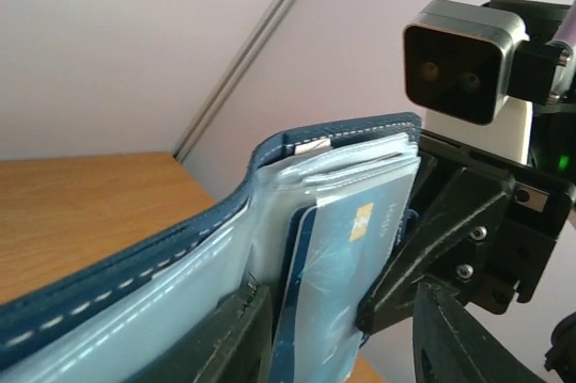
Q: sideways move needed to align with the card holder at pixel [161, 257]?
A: Left by 2.8 cm
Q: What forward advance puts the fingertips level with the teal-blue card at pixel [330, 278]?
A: 1.8 cm
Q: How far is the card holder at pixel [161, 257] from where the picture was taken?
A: 6.6 cm
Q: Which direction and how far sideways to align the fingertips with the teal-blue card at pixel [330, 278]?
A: Left by 0.3 cm
